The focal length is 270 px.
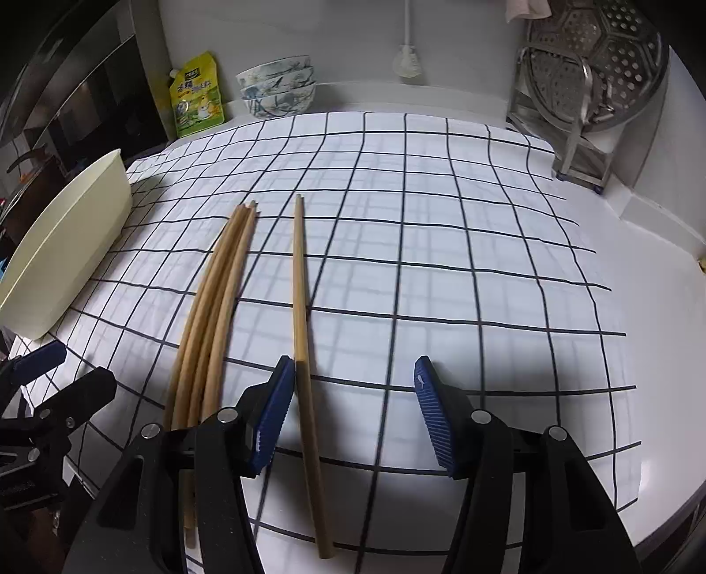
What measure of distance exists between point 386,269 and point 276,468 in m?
0.124

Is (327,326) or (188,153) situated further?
(188,153)

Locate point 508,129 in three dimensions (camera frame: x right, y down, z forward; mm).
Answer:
(246, -273, 315)

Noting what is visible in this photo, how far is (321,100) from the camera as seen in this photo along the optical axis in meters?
0.386

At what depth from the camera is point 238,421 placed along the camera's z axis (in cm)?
7.2

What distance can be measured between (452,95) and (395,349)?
45.8 centimetres

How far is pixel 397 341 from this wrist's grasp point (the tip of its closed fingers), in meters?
0.027

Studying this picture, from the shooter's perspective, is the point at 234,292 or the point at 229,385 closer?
the point at 229,385

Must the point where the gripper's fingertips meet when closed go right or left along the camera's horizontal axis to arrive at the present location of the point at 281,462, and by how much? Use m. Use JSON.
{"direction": "left", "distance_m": 0.034}

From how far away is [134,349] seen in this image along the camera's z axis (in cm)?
13.7

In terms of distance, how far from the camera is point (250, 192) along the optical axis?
8.90 inches

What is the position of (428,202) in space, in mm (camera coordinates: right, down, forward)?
(58, -77, 197)

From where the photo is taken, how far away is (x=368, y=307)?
14.7 centimetres

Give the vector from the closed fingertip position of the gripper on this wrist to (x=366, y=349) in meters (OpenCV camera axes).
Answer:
(0.005, -0.013, 0.005)

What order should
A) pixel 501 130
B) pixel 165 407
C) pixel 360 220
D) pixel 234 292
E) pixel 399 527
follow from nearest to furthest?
pixel 399 527 → pixel 165 407 → pixel 234 292 → pixel 360 220 → pixel 501 130

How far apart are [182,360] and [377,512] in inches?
4.97

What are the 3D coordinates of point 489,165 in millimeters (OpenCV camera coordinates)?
(142, -143, 235)

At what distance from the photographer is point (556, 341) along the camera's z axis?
0.124m

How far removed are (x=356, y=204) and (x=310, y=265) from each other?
2.71 inches

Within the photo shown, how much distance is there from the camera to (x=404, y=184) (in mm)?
215

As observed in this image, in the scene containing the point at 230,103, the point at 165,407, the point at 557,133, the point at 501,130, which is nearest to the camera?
the point at 165,407

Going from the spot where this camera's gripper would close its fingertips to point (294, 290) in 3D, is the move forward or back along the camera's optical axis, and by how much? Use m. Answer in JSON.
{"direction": "forward", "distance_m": 0.025}

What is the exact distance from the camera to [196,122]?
1.289 ft

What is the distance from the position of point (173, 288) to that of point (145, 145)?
0.532 metres

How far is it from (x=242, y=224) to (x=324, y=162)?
11.3 cm

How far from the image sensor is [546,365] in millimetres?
117

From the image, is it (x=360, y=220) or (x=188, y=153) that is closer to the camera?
(x=360, y=220)
